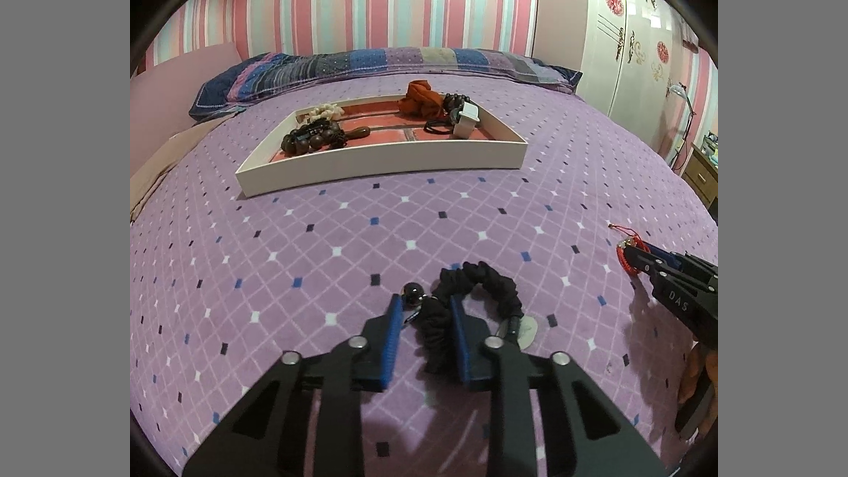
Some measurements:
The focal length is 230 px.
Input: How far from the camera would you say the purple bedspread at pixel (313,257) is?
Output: about 0.146 m
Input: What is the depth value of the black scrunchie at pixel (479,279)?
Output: about 0.121 m
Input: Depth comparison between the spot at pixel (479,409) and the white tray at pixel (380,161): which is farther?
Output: the white tray at pixel (380,161)
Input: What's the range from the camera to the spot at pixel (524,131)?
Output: about 0.340 m
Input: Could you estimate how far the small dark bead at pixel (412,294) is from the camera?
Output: about 0.122 m
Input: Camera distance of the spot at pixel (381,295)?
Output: about 0.131 m
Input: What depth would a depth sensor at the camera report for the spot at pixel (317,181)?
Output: about 0.208 m
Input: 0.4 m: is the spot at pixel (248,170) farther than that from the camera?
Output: no
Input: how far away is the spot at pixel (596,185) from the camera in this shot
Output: about 0.239 m
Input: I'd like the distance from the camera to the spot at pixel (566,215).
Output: about 0.187 m
